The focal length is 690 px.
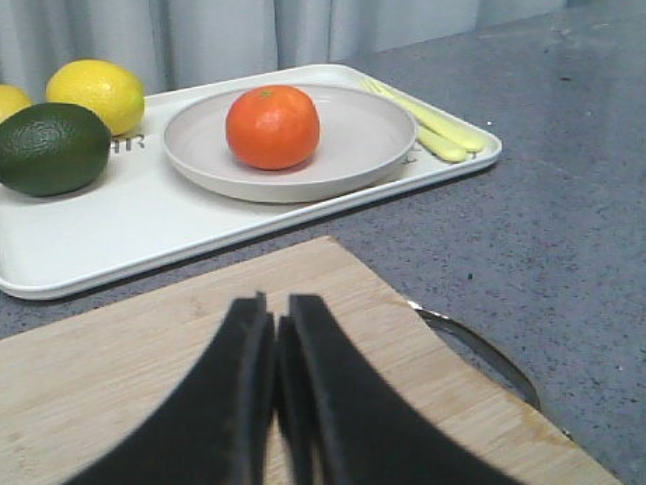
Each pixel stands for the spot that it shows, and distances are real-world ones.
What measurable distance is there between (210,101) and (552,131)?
0.954ft

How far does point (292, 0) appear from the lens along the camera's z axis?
0.68m

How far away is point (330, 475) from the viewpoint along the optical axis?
7.0cm

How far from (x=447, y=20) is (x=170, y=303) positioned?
0.57 m

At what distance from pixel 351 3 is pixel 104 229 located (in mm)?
400

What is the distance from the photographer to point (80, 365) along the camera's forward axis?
0.32 meters

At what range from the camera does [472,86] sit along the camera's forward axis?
0.69m

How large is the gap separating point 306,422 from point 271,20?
62.9 centimetres

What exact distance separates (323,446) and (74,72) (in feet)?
1.67

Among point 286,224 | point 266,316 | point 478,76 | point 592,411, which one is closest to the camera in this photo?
point 266,316

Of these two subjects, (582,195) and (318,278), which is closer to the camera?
(318,278)

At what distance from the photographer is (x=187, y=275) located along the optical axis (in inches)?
15.79

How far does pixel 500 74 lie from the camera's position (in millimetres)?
722

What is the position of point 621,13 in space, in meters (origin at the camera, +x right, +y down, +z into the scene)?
(0.394, -0.304, 0.929)

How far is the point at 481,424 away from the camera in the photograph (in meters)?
0.30

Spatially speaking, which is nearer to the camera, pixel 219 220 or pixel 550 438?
pixel 550 438

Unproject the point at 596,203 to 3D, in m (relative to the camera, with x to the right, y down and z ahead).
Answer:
(0.186, -0.027, 0.488)

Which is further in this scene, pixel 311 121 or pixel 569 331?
pixel 311 121

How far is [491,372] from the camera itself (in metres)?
0.34

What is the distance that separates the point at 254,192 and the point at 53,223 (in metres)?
0.13

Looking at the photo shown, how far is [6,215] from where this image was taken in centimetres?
44.9

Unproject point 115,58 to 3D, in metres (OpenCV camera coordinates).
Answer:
(-0.192, -0.170, 0.618)

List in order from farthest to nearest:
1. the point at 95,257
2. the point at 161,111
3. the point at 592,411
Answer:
1. the point at 161,111
2. the point at 95,257
3. the point at 592,411
